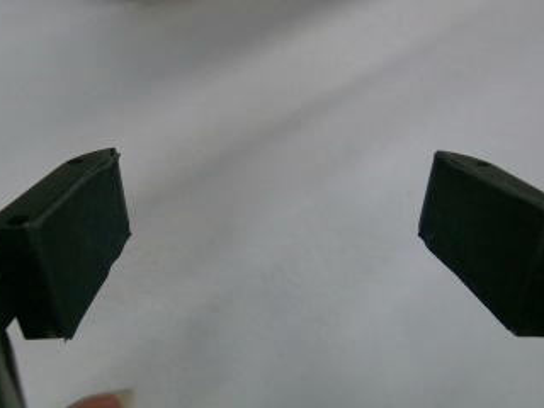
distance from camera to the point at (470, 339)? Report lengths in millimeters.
149
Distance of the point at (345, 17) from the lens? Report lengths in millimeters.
234
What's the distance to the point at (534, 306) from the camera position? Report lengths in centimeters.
7.3
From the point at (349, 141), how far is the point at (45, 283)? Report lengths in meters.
0.156
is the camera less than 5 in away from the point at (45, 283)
yes
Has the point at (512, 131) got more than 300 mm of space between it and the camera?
no
